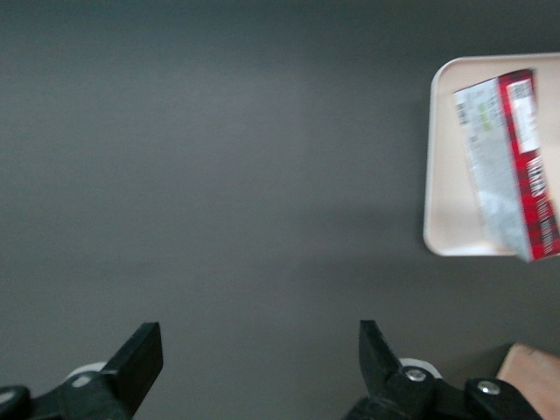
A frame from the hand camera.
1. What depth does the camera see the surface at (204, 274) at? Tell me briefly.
Somewhere near 52.1 centimeters.
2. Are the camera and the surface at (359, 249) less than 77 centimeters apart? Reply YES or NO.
YES
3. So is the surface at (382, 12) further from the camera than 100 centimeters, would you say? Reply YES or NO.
NO
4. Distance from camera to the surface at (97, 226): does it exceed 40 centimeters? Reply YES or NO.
YES
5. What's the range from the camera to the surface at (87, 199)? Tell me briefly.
Roughly 51.0 centimeters from the viewpoint.
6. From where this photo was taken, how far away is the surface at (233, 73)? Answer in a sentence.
I'd estimate 46.1 centimeters.
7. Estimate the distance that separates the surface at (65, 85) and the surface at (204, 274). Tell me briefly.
33.6 centimeters or so.
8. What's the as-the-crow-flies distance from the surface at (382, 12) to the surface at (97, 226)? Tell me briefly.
50.5 centimeters
